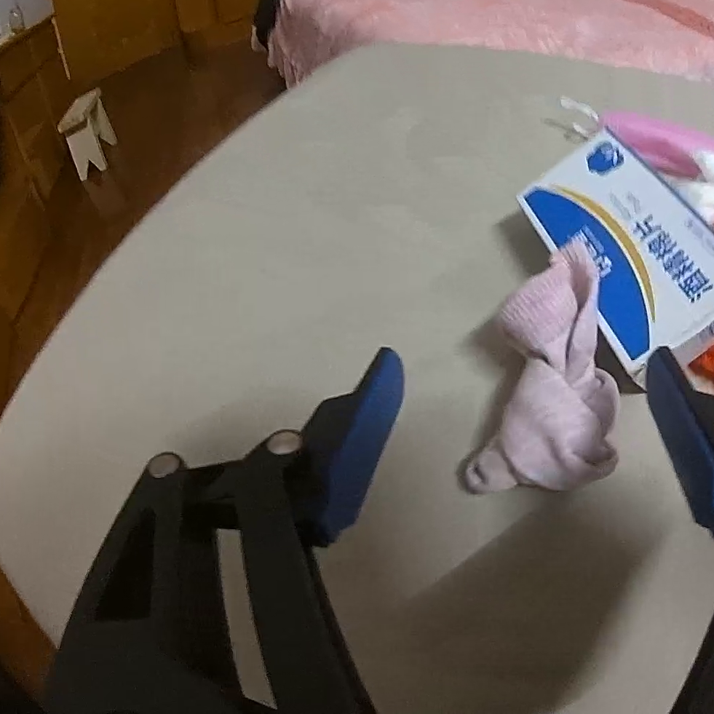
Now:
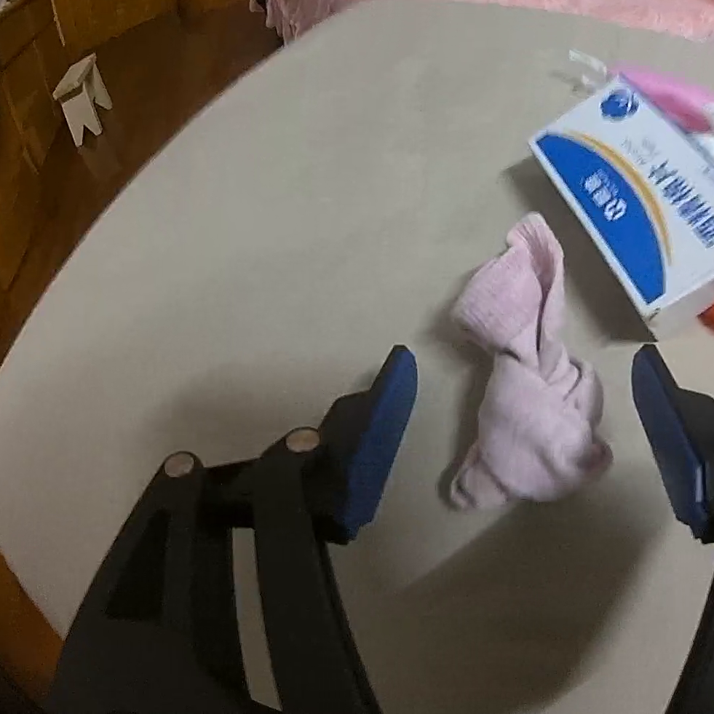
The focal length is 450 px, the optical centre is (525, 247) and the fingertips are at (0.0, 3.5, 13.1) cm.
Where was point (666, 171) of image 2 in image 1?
[650, 226]
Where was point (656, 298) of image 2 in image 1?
[641, 354]
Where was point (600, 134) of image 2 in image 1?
[586, 189]
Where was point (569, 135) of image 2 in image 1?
[556, 190]
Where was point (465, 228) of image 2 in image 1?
[456, 282]
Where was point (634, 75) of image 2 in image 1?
[625, 121]
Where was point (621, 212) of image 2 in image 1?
[607, 269]
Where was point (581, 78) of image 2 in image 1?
[572, 126]
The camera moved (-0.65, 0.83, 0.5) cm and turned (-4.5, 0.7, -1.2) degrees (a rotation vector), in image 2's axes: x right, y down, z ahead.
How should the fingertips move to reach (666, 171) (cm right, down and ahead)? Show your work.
Match in image 1: (650, 226)
Lens distortion: too large to triangulate
Depth by eye ≈ 16.1 cm
Right of the camera ≈ 5.3 cm
Down from the camera ≈ -2.8 cm
Offset = (right, down, depth) − fingertips = (5.3, -2.8, 16.1) − (0.0, 3.5, 13.1) = (5.3, -6.3, 3.0) cm
Between the fingers? no
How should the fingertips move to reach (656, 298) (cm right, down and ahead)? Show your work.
Match in image 1: (641, 354)
Lens distortion: small
Corrected for the turn = (641, 354) rotated by (4.5, -0.7, 1.2) degrees = (632, 319)
Shift in x = 632 − 656 = -24 px
Pixels from centre = 632 − 525 = 107 px
Depth = (focal length × move right − pixels from centre × move ahead) / shift = (450 × (-0.65) − 107 × 0.5) / (-24) = (-292.5 − 53.5) / (-24) = -346 / (-24) = 14.4 cm
Right of the camera = (x − centre x) × depth / focal length = (656 − 525) × 14.4 / 450 = 4.2 cm
Down from the camera = (y − centre y) × depth / focal length = (298 − 247) × 14.4 / 450 = 1.6 cm
Offset = (right, down, depth) − fingertips = (4.2, 1.6, 14.4) − (0.0, 3.5, 13.1) = (4.2, -1.9, 1.3) cm
Between the fingers? no
